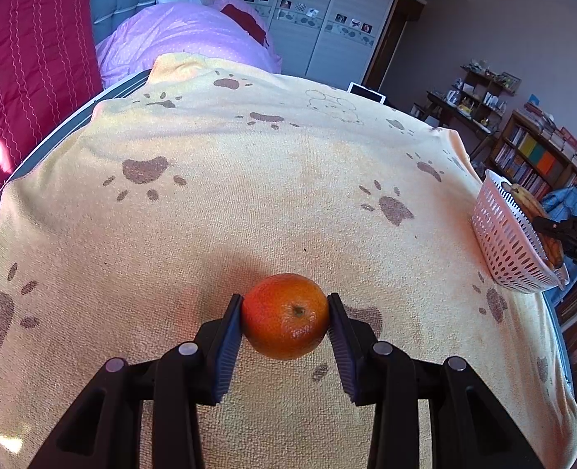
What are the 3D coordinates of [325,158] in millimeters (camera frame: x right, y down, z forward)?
(39, -79, 256)

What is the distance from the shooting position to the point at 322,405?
4.33 inches

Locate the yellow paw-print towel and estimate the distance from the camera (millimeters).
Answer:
(205,218), 170 millimeters

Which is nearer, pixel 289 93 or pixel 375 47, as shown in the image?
pixel 289 93

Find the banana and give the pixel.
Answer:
(530,206)

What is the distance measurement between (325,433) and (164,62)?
19.52 inches

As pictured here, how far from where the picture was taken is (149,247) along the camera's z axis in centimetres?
14.2

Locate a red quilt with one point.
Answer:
(10, 86)

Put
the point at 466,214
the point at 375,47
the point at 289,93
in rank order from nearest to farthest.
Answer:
the point at 466,214, the point at 289,93, the point at 375,47

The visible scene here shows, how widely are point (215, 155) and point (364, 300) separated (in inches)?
6.78

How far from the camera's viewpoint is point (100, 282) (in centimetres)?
11.7

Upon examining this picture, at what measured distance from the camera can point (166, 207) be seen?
167 millimetres

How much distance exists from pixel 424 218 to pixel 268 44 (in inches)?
81.21

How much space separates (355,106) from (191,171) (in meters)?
0.364

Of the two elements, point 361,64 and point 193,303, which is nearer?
point 193,303

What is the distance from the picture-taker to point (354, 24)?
8.432 ft

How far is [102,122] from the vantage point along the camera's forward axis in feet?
0.669

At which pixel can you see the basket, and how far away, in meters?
[503,239], 0.200 meters

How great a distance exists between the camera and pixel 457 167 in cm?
39.7

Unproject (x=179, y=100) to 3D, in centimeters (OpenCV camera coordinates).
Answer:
(-14.5, -17.9, 28.5)

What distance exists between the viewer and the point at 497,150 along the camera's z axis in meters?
1.691
